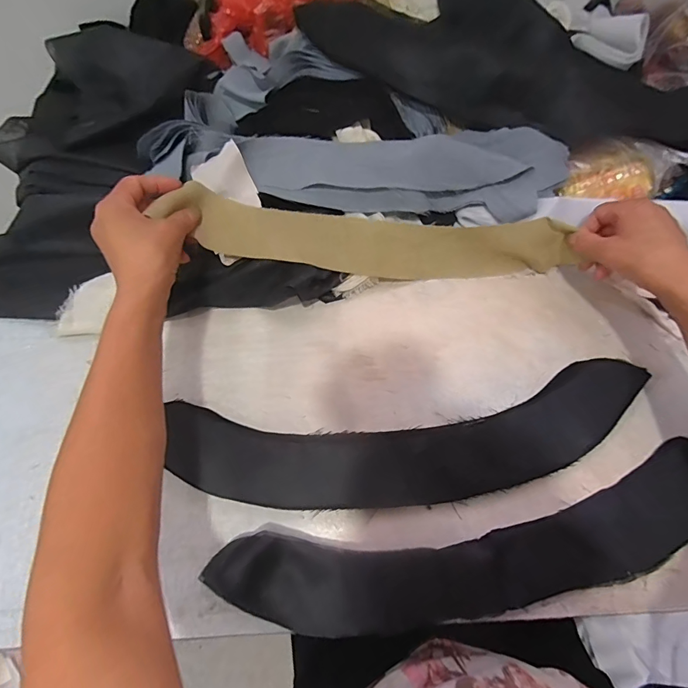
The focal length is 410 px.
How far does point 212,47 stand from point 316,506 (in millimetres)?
523

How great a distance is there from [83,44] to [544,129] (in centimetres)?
53.6

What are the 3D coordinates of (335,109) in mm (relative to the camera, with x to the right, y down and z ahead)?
(-9, -248, 431)

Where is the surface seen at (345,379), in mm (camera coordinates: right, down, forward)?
(1, 35, 407)

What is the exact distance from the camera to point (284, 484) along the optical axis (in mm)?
356

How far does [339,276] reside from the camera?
41.2cm

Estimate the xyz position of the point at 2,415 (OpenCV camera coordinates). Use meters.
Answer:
(-0.341, 0.071, 0.406)

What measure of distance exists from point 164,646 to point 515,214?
0.459 meters

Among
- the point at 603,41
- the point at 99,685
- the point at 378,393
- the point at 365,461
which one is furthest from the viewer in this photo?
the point at 603,41

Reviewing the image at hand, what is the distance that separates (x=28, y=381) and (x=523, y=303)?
0.518 m

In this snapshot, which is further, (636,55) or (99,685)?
(636,55)

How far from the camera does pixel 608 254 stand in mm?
366

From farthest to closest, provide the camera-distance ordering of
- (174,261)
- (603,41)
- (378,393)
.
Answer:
(603,41)
(378,393)
(174,261)

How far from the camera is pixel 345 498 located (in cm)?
35.3

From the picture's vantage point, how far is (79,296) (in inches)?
16.00

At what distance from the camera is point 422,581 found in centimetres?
32.7

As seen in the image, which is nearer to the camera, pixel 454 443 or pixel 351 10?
pixel 454 443

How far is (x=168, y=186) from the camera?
36.7cm

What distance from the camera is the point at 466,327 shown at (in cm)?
42.4

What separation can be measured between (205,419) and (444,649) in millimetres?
349

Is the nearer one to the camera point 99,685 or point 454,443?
point 99,685

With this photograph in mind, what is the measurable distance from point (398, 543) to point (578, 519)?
15.5 centimetres

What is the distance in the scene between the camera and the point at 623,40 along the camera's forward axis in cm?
43.6
